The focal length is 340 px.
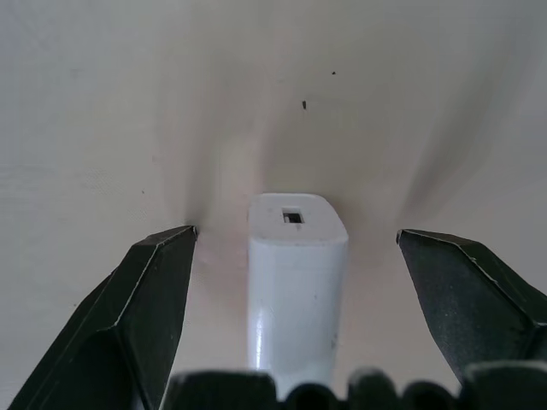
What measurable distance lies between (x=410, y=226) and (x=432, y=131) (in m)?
0.031

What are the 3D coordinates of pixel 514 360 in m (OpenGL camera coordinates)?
(0.046, -0.029, -0.062)

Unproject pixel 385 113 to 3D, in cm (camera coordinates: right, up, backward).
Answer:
(3.3, 2.6, -9.7)

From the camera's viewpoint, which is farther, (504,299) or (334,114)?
(334,114)

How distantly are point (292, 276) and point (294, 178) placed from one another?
0.109 ft

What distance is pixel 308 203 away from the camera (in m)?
0.096

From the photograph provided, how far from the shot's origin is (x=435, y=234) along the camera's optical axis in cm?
9.0

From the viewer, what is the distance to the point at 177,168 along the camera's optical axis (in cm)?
10.0

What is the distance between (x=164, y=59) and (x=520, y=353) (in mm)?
102

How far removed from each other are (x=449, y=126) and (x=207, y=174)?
2.90 inches

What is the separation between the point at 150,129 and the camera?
0.095 m

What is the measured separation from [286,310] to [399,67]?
7.2 centimetres

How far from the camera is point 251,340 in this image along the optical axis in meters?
0.082

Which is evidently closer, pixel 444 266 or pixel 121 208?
pixel 444 266

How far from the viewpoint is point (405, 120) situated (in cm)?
9.8

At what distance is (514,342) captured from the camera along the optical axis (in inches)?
2.44

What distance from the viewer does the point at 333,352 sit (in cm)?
8.5

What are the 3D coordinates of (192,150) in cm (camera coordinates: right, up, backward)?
(-2.2, 1.6, -9.8)

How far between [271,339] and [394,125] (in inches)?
2.71

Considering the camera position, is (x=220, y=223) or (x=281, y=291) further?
(x=220, y=223)

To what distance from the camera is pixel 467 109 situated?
9.8 centimetres
